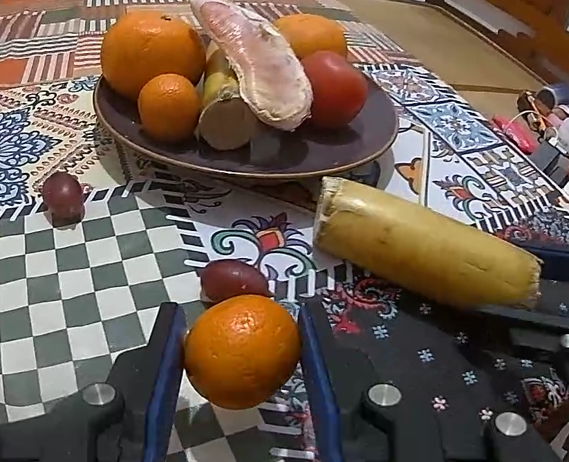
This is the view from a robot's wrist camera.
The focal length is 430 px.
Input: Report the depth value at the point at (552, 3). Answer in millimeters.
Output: Approx. 1071 millimeters
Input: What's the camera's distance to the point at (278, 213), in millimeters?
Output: Approx. 218 millimeters
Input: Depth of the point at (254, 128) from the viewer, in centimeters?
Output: Approx. 22.5 centimeters
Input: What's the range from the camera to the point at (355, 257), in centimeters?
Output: Approx. 18.6 centimeters
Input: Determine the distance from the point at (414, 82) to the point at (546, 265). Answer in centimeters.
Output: Approx. 25.6 centimeters
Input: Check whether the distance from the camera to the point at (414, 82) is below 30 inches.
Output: Yep
